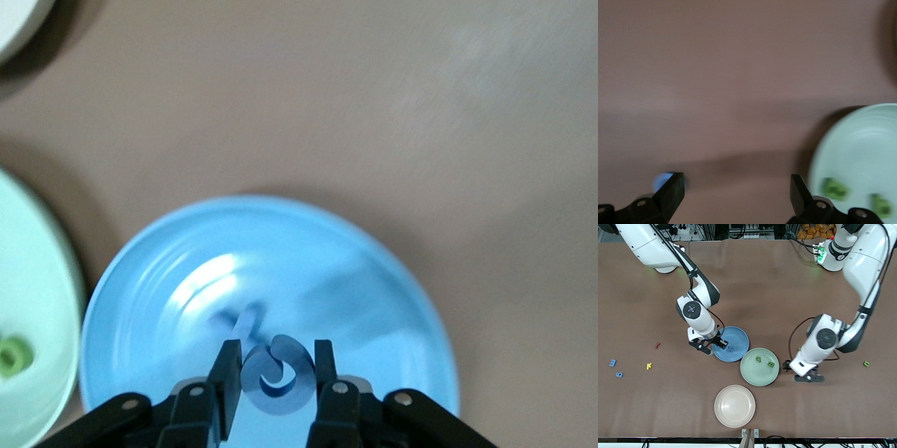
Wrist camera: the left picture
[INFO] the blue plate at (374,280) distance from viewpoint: 19.4 cm.
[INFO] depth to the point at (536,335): 18.9 cm.
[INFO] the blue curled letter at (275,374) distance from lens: 14.5 cm.
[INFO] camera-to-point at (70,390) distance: 20.9 cm.
